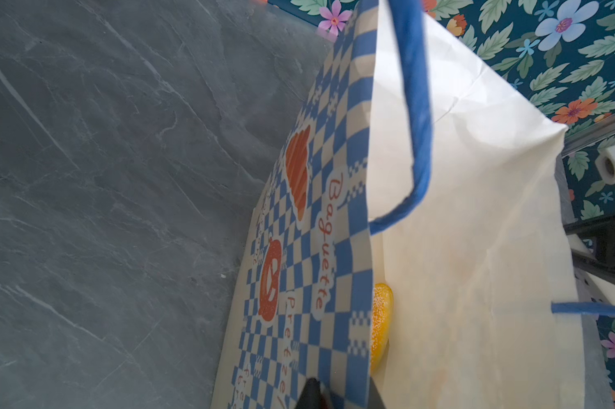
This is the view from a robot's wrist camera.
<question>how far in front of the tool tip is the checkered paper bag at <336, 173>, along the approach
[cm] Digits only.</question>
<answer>3.4</answer>
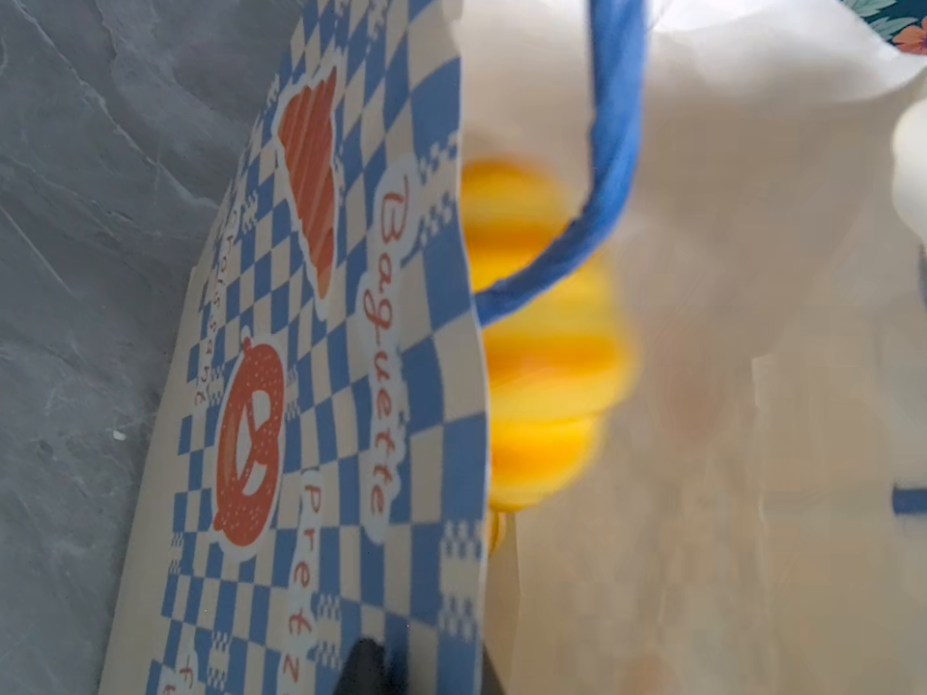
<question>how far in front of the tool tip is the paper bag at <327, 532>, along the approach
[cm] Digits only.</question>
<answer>0.9</answer>
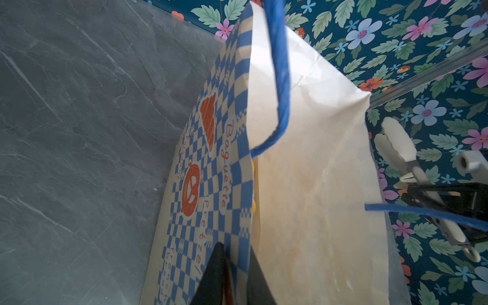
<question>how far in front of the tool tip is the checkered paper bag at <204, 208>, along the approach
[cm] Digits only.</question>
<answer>3.4</answer>
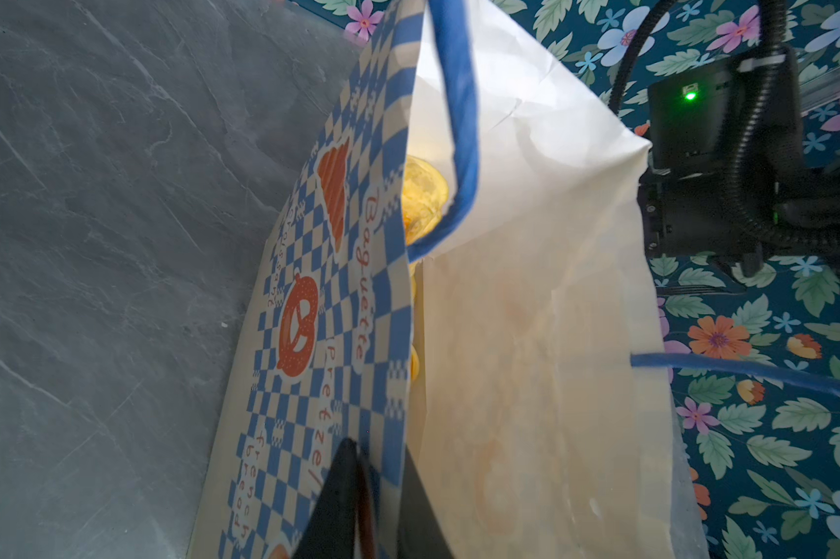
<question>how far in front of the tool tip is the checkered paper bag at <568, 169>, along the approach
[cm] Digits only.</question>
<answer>12.3</answer>
